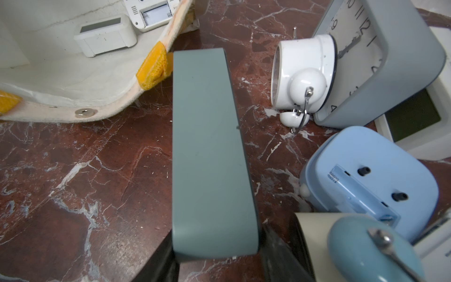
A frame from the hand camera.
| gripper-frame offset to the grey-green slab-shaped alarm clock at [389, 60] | Right: 12.6cm, up: 8.6cm, forward: 7.1cm |
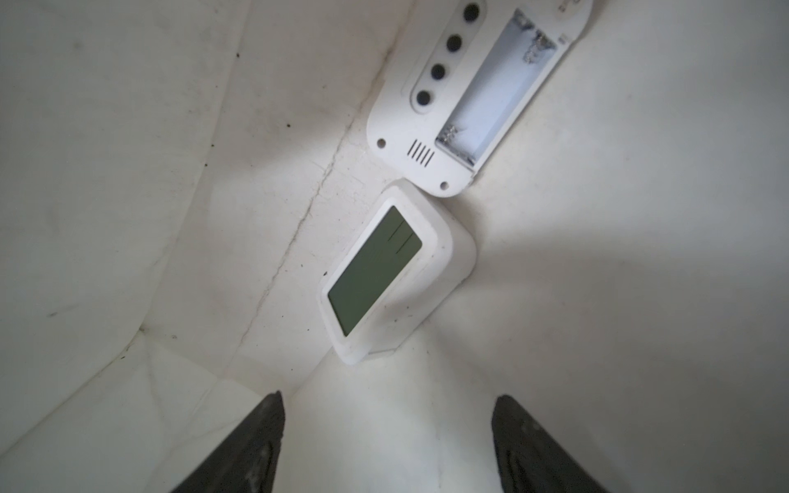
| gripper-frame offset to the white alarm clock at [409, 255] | Right: 1.0cm, up: 2.9cm, forward: 4.7cm |
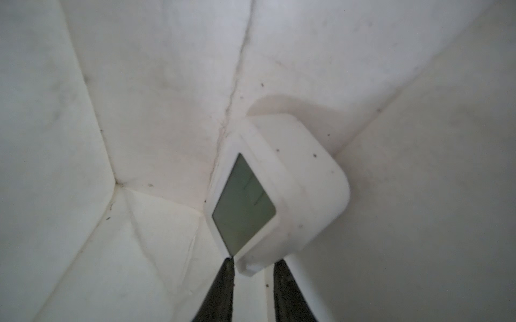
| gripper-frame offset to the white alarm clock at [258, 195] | Right: 0.3cm, up: 3.8cm, forward: 0.6cm |
